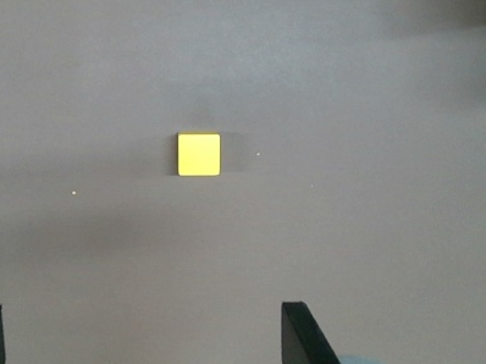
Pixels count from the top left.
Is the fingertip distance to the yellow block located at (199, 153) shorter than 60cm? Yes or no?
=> Yes
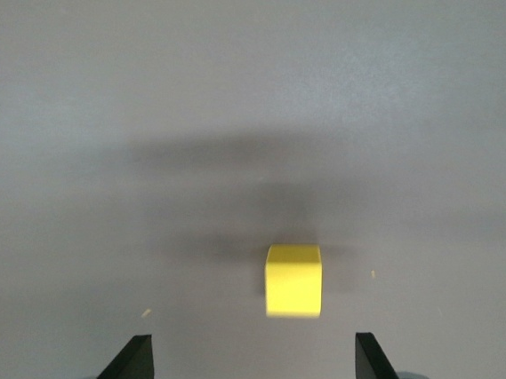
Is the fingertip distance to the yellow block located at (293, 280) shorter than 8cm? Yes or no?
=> No
